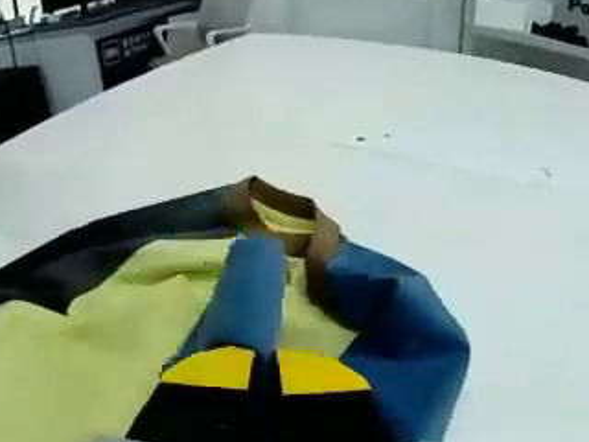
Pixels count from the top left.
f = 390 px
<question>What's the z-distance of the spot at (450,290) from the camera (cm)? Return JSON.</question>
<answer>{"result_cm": 25.8}</answer>
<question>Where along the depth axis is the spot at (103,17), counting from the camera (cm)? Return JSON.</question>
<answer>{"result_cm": 179.0}</answer>
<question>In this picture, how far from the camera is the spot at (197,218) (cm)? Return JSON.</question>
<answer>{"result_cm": 30.0}</answer>
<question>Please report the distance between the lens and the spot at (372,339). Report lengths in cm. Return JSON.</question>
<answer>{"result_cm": 20.0}</answer>
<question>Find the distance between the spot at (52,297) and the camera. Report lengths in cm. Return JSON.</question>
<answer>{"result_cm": 21.7}</answer>
